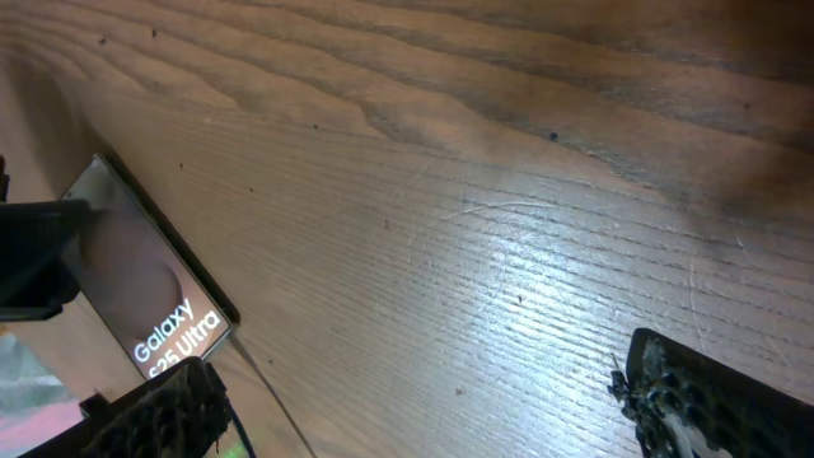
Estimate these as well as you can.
Query: Say whether the arm needs to shift left or right to align with the phone at column 129, row 260.
Result: left
Query: how far is the phone at column 129, row 260 in front of gripper along the direction its pointing
[mm] Just the number.
Result: 187
